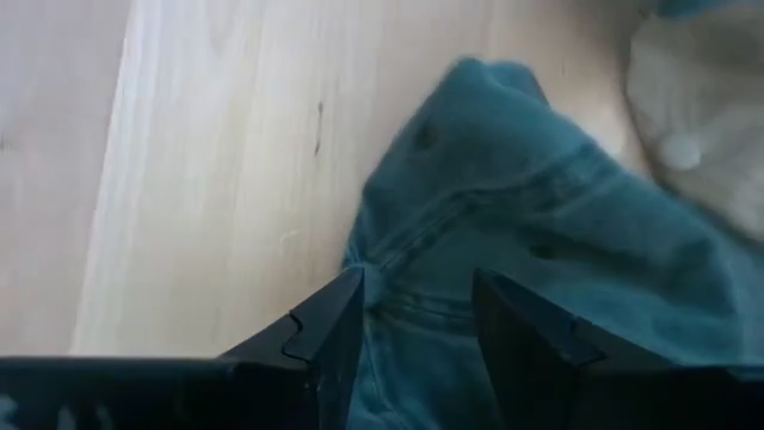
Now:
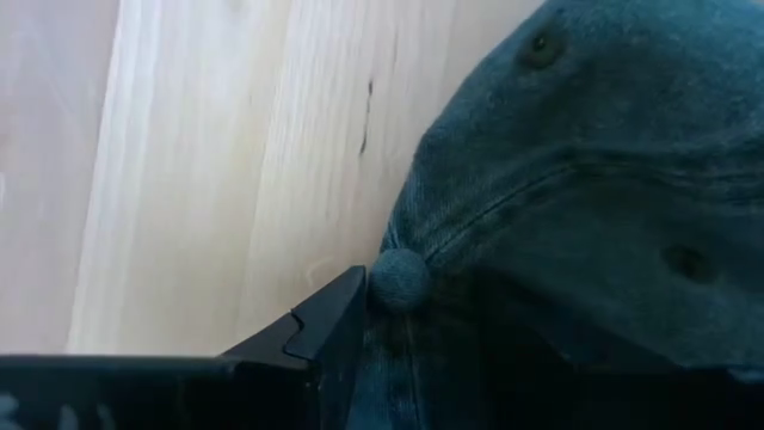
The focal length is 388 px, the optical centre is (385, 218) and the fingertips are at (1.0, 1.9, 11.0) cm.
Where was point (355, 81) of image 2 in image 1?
[308, 104]
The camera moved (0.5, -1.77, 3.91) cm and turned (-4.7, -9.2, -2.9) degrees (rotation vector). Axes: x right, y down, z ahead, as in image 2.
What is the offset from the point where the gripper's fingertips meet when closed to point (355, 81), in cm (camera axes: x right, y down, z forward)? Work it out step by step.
Match in image 1: (308, 104)
Lens distortion: small
Without the rotation = (308, 104) rotated by (4.7, 9.2, 2.9) degrees = (377, 69)
Disparity in x = 377 - 355 = 22 px
Pixels from centre = 377 - 385 = -8 px
Depth = (focal length * move right - pixels from centre * move ahead) / disparity = (388 * 0.5 - (-8) * 3.91) / 22 = (194 - (-31.28)) / 22 = 225.28 / 22 = 10.2 cm
Right of the camera = (x - centre x) * depth / focal length = (355 - 385) * 10.2 / 388 = -0.8 cm
Down from the camera = (y - centre y) * depth / focal length = (81 - 218) * 10.2 / 388 = -3.6 cm
Offset = (right, down, depth) - fingertips = (-0.8, -3.6, 10.2) - (1.0, 1.9, 11.0) = (-1.8, -5.5, -0.8) cm
Would the fingertips close on that exact spot? no
